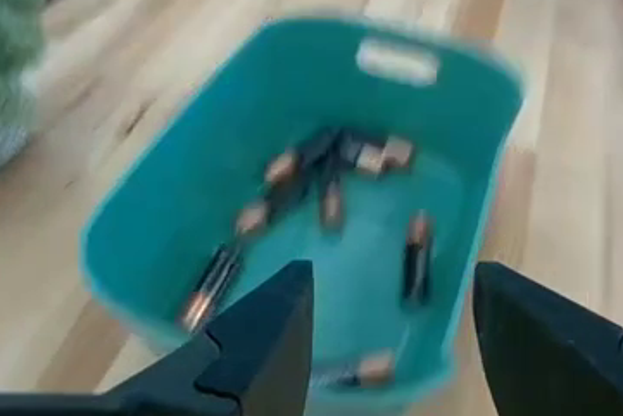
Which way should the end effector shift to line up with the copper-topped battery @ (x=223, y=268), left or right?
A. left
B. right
A. left
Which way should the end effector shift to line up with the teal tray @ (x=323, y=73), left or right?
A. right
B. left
B. left
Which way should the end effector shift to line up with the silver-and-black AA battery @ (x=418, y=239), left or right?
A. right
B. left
A. right
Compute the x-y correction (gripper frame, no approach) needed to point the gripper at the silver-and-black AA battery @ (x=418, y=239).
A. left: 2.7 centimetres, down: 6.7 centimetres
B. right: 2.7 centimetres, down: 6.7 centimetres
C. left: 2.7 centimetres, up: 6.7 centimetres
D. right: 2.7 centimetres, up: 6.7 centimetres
B. right: 2.7 centimetres, down: 6.7 centimetres
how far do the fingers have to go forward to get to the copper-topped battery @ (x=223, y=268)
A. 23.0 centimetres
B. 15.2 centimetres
B. 15.2 centimetres
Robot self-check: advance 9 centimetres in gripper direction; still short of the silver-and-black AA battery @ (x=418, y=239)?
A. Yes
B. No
A. Yes
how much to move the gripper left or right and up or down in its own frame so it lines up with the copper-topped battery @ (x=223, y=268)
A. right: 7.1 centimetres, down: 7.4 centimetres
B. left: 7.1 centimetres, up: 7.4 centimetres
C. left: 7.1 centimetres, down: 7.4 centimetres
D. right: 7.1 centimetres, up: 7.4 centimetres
C. left: 7.1 centimetres, down: 7.4 centimetres
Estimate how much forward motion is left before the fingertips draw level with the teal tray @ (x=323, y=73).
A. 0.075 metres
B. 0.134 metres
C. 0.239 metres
C. 0.239 metres
